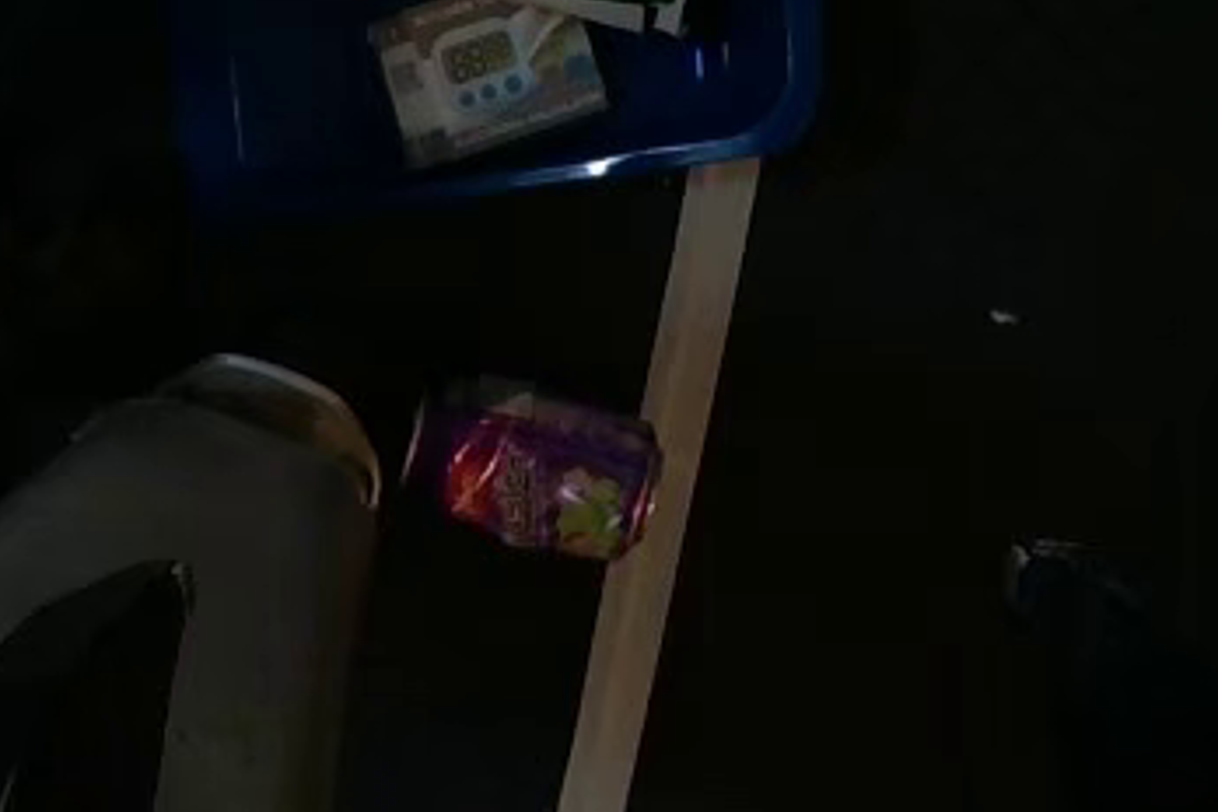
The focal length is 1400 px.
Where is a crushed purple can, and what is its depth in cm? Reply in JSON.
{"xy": [544, 470], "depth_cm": 58.0}
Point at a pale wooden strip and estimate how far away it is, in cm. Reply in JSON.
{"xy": [715, 197], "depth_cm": 62.1}
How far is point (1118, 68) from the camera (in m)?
0.612
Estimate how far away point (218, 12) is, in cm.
64.0
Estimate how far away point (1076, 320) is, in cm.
62.2
